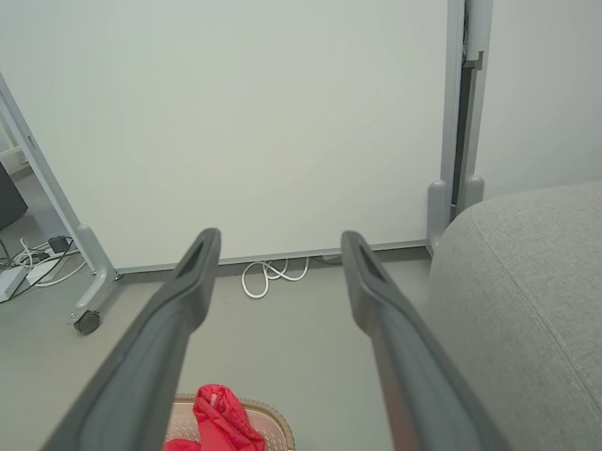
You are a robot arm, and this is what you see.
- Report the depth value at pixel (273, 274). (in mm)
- Looks like 914 millimeters.
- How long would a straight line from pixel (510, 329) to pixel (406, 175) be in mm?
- They're about 489 millimeters apart.
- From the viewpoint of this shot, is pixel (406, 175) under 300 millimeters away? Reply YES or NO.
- NO.
